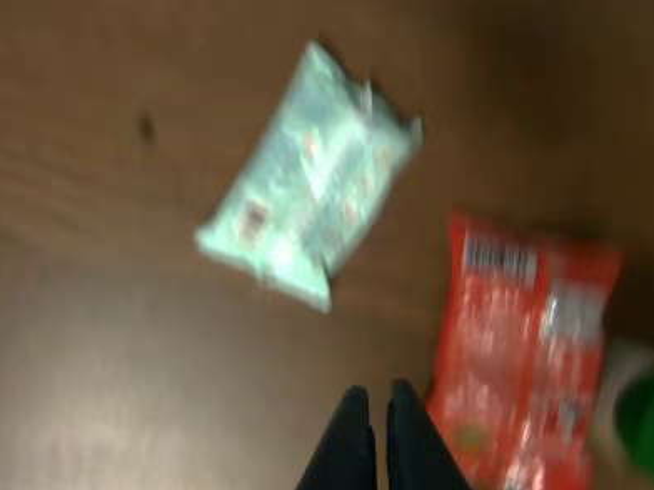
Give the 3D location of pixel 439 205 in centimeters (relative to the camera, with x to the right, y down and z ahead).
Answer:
(7.4, -2.6, 35.0)

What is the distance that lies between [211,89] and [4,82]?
0.117 m

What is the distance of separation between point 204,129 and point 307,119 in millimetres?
63

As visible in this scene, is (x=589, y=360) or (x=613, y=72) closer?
(x=589, y=360)

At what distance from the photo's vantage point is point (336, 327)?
0.350 m

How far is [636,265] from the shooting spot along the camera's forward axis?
0.365m

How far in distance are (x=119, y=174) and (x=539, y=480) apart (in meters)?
0.319

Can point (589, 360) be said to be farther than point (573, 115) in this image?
No

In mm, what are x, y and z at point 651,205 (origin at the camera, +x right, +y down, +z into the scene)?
(229, -28, 364)

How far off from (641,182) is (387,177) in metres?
0.182

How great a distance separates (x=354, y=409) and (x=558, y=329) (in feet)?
0.911

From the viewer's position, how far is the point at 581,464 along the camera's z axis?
0.324 metres

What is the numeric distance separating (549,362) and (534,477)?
0.242ft

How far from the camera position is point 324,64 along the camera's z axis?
338 millimetres

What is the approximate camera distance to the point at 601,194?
1.181 feet

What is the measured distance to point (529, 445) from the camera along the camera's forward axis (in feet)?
1.066

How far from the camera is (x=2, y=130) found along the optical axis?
326mm

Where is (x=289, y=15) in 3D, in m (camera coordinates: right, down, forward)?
(-0.023, -0.143, 0.335)

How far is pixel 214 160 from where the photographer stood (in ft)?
1.105

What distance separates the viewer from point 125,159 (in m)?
0.333
